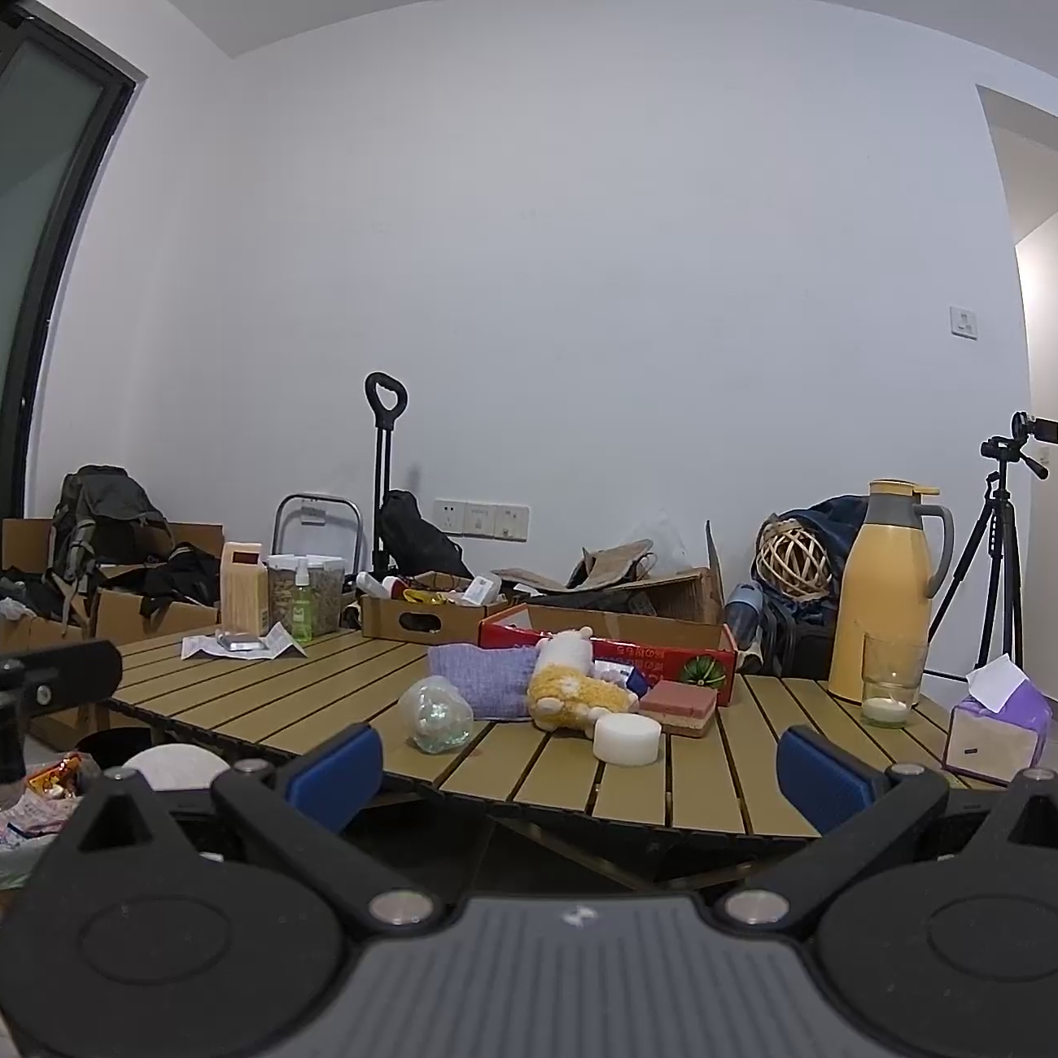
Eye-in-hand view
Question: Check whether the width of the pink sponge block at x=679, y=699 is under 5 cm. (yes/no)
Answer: No

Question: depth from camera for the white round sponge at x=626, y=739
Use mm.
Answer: 521 mm

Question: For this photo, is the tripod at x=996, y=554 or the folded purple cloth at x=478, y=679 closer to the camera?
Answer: The folded purple cloth

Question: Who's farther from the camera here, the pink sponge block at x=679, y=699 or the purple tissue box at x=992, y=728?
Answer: The pink sponge block

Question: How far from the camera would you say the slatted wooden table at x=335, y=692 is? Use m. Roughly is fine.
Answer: 0.64 m

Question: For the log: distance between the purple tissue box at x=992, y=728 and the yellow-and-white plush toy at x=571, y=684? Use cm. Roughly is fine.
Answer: 42 cm

